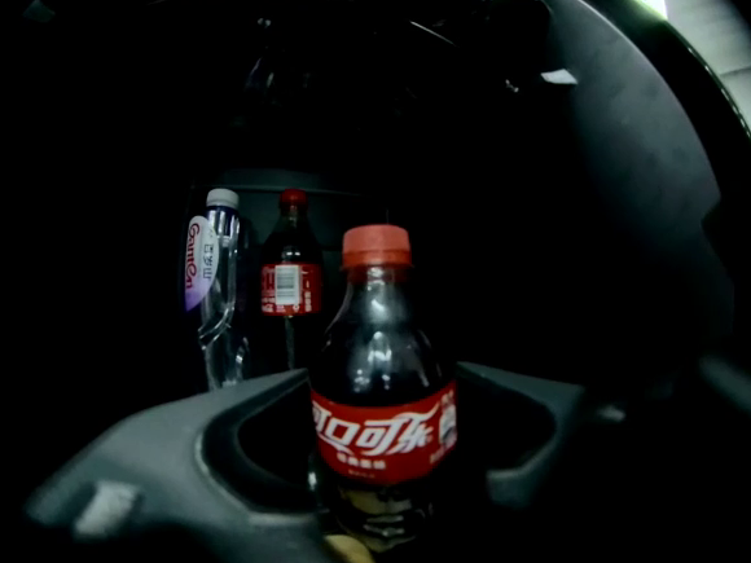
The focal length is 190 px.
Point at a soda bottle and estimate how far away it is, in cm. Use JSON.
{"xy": [291, 254], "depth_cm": 19.9}
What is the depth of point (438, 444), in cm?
9.3
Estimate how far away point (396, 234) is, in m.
0.11
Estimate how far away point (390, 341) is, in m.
0.10
